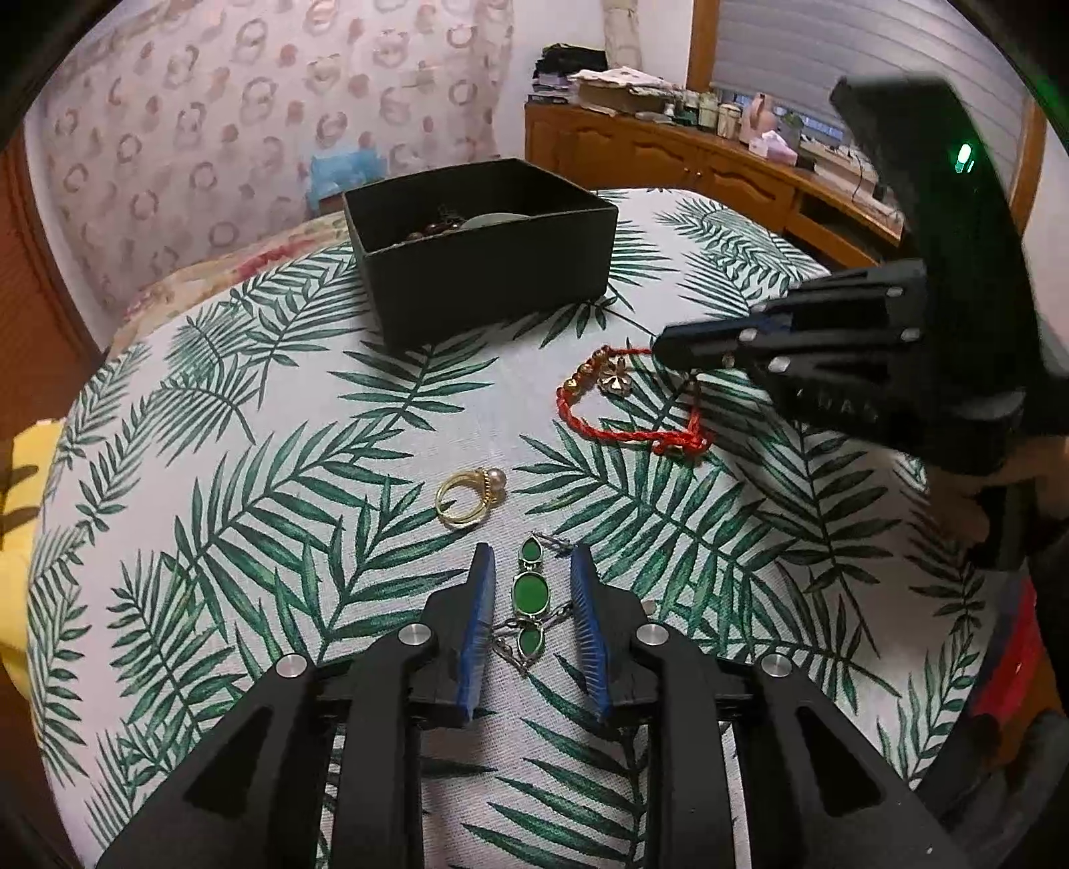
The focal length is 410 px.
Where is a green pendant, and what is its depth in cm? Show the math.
Position in the image: (528, 589)
Opposite edges: (531, 571), (531, 617)
Span in pixels = 617 - 571 = 46 px
True span ≈ 1.5 cm
Depth = focal length × true span / span in pixels = 410 × 1.5 / 46 = 13.4 cm
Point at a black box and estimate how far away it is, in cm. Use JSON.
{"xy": [432, 288], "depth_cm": 17.1}
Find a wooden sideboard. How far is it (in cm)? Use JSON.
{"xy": [595, 149], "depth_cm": 142.1}
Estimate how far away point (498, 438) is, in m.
0.162
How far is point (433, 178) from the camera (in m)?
0.229
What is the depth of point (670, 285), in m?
0.239
